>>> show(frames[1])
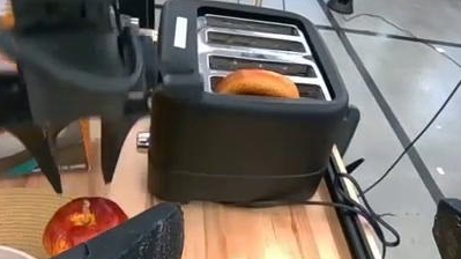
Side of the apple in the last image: left.
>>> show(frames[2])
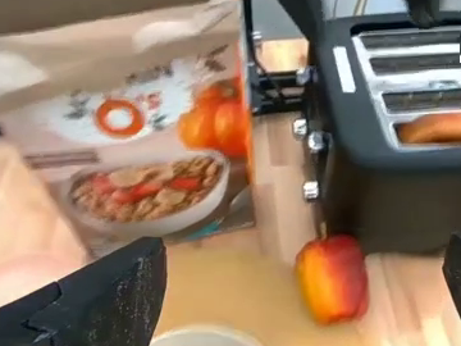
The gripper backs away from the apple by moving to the left.
